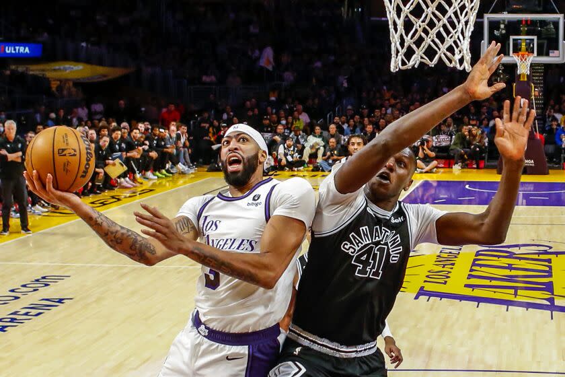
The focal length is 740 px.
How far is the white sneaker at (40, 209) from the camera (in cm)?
1405.5
